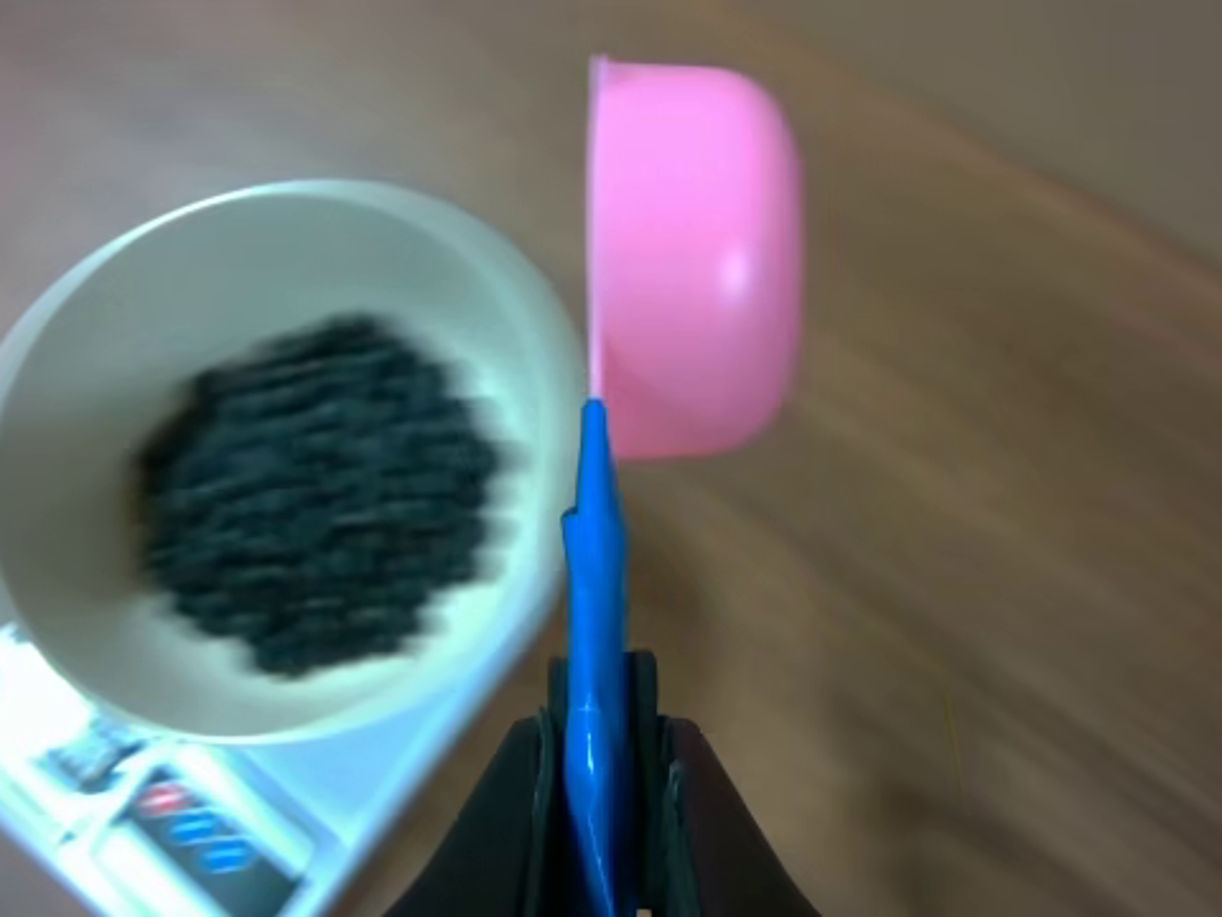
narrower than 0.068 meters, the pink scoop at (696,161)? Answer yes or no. yes
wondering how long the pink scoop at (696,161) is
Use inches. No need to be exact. 3 inches
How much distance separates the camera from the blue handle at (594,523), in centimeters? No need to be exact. 10 centimeters
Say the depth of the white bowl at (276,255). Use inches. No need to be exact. 11 inches
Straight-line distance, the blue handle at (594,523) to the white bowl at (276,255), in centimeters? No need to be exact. 22 centimeters
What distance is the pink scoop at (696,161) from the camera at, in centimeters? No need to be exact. 14 centimeters
